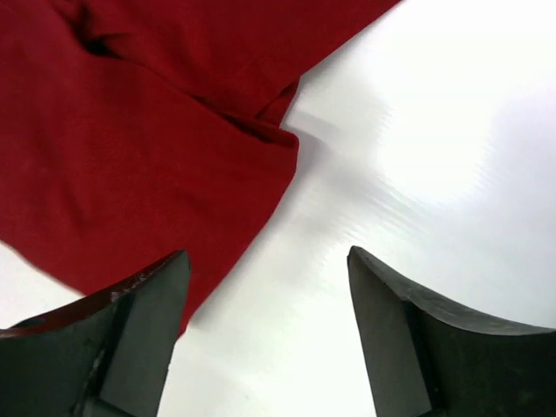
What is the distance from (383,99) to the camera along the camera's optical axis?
21.1 cm

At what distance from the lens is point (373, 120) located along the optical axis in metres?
0.21

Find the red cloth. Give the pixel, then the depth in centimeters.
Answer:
(130,128), 23.6 centimeters

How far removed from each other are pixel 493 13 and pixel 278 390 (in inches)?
12.17

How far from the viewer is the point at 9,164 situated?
267 mm

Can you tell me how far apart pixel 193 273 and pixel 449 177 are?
188 millimetres

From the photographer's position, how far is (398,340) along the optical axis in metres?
0.09

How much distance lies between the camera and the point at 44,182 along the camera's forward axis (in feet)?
0.87

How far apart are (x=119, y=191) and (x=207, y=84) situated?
102mm

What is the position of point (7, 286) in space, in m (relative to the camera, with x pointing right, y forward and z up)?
(-0.252, 0.322, -0.073)

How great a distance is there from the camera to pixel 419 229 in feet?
0.76

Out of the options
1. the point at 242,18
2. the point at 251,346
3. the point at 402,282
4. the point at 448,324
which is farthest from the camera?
the point at 251,346

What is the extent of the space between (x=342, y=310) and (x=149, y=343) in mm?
182

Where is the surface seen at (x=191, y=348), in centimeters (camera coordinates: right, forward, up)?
(-7.6, 30.2, -12.3)

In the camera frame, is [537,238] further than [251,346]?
No

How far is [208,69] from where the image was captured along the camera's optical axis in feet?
0.70

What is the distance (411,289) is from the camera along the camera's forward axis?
96mm

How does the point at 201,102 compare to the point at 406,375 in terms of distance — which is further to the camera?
the point at 201,102
